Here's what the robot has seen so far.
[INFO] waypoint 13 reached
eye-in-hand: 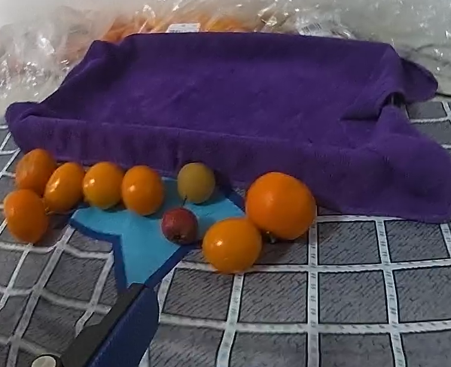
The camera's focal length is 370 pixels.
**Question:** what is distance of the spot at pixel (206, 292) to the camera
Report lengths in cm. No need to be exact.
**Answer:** 20

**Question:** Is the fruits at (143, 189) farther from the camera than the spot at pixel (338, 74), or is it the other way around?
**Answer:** spot at pixel (338, 74)

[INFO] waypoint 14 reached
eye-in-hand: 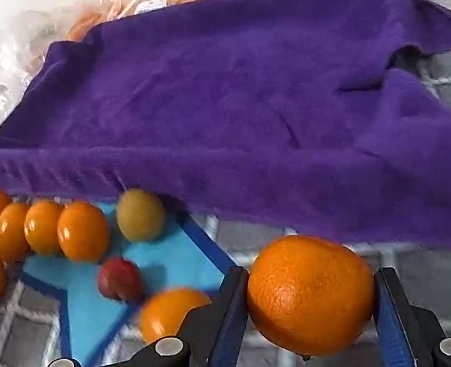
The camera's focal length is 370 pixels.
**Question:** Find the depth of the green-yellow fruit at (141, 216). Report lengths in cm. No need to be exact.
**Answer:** 18

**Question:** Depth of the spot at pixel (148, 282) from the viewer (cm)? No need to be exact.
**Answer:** 18

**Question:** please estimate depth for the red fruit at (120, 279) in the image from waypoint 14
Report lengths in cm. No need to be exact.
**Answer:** 17

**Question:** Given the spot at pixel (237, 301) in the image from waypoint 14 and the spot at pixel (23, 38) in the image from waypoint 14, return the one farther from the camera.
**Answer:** spot at pixel (23, 38) in the image from waypoint 14

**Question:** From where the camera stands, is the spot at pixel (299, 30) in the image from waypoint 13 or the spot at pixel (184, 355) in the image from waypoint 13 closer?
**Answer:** spot at pixel (184, 355) in the image from waypoint 13

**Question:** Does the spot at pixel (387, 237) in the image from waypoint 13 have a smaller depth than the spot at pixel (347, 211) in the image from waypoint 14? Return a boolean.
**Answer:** False

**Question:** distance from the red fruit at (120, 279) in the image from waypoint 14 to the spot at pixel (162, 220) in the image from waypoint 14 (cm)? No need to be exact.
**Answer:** 4

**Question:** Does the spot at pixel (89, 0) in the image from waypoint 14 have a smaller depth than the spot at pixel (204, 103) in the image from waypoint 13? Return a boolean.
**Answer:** False

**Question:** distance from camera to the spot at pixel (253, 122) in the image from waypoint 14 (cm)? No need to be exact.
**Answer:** 22

